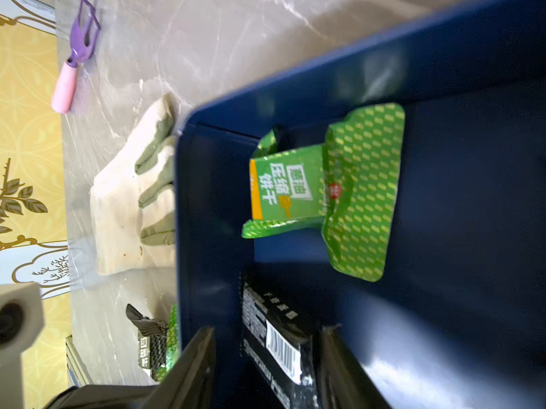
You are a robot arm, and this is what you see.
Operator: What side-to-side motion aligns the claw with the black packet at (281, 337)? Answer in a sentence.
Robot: The left/right displacement of the black packet at (281, 337) relative to the tool tip is 1 centimeter to the right.
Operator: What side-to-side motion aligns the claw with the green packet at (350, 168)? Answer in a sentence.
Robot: The left/right displacement of the green packet at (350, 168) relative to the tool tip is 4 centimeters to the right.
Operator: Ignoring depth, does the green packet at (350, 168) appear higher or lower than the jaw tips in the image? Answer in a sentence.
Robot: In the image, the green packet at (350, 168) appears higher than the jaw tips.
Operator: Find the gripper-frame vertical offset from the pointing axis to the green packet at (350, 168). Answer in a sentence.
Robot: The gripper-frame vertical offset from the gripper line to the green packet at (350, 168) comes out to 6 centimeters up.
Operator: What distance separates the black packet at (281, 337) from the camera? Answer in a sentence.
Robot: Along the camera's viewing axis, the black packet at (281, 337) is 10 centimeters out.
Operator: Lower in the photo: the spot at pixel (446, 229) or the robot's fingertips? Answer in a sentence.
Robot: In the photo, the robot's fingertips appear lower than the spot at pixel (446, 229).
